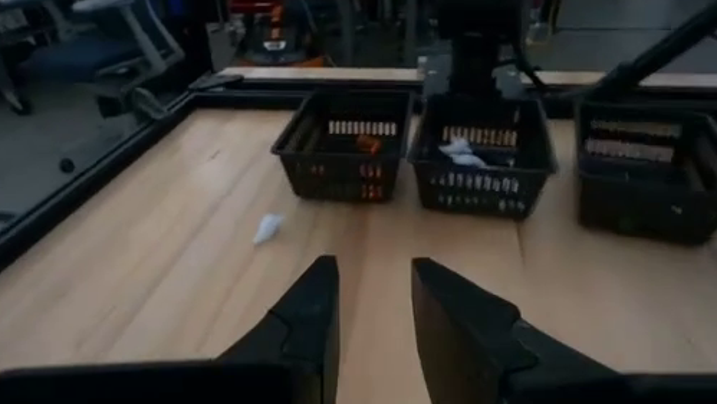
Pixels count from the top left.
Estimate how far from the lens point (397, 325) is. Use inches. No need to be exact. Reply in plain English. Point (397, 325) sits about 11 inches away.
distance from camera to point (530, 383)? Use inches. No need to be exact. Reply in plain English. The depth is 2 inches.
Determine whether point (206, 10) is positioned at a distance of less than 70 inches from the camera. no
